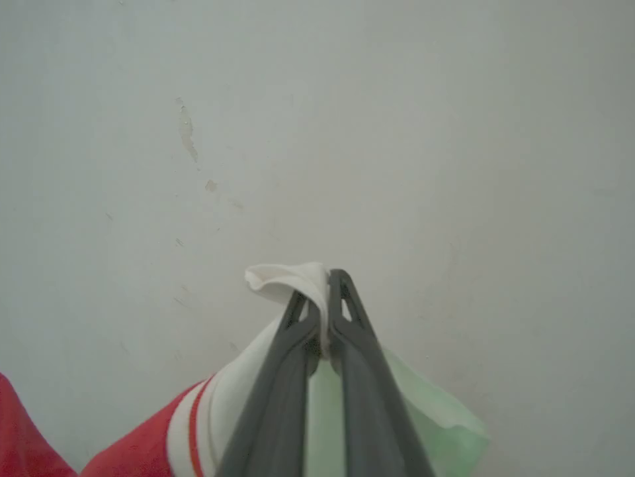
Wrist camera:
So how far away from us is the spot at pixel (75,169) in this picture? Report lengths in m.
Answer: ~0.505 m
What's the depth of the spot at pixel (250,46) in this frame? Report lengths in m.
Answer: ~0.430 m
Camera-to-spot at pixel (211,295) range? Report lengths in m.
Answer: ~0.486 m
